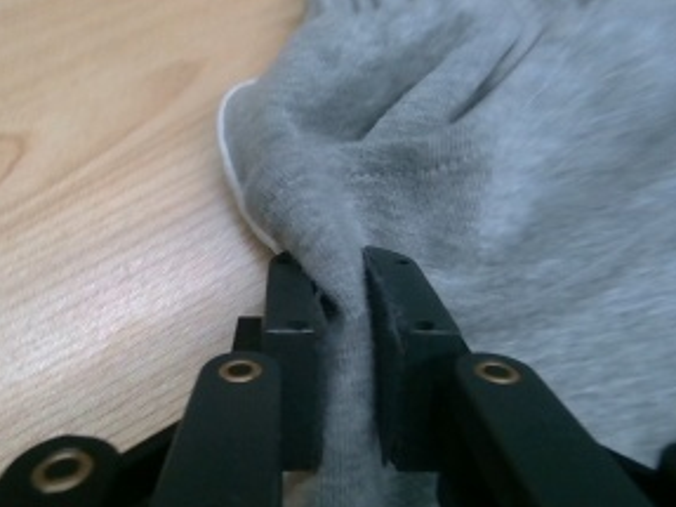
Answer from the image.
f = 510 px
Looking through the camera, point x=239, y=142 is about twelve centimetres away.
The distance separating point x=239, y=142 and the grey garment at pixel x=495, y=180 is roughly six centimetres.
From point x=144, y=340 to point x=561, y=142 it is twelve centimetres.
